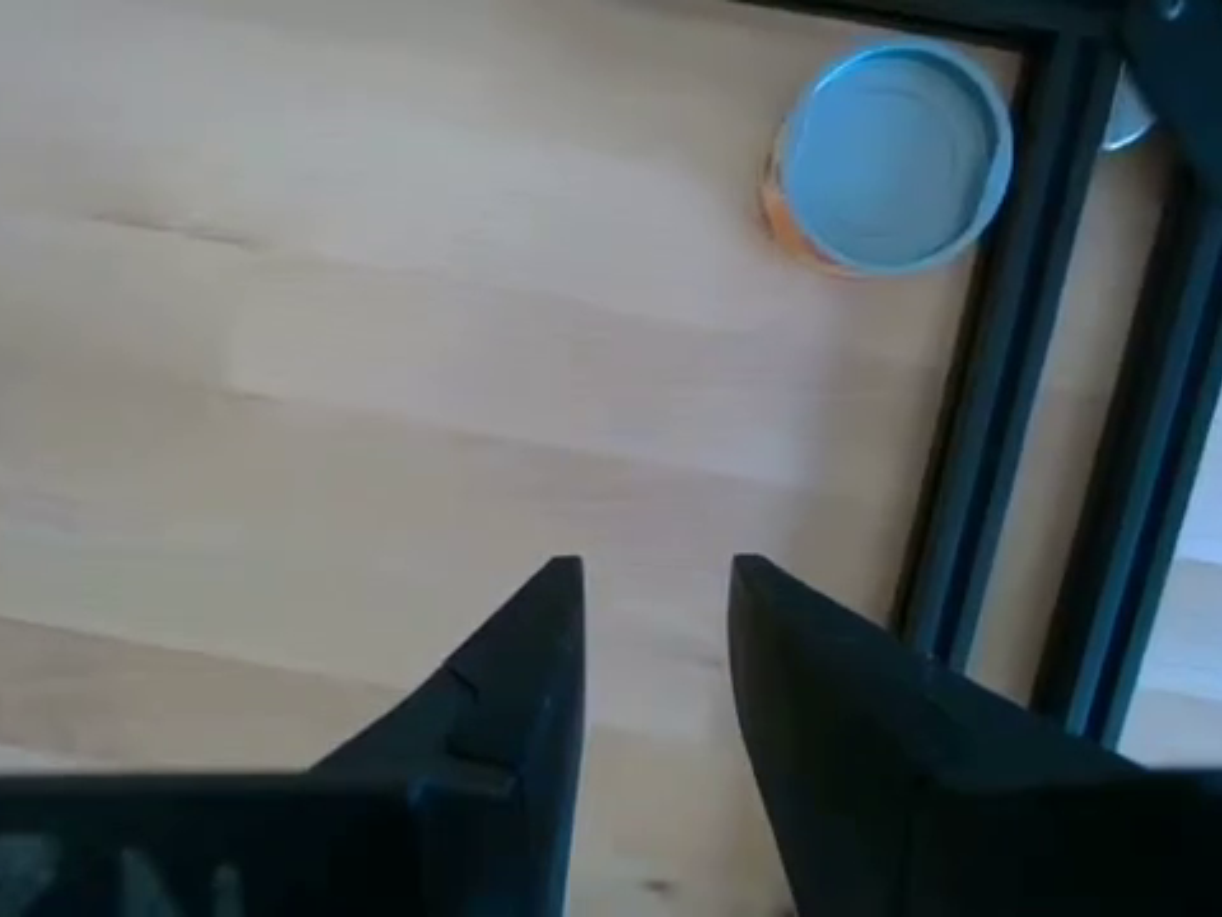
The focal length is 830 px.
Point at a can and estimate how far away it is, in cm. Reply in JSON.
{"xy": [889, 156], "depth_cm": 23.4}
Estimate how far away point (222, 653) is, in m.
0.291
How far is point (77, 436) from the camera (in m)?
0.279
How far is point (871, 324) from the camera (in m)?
0.270
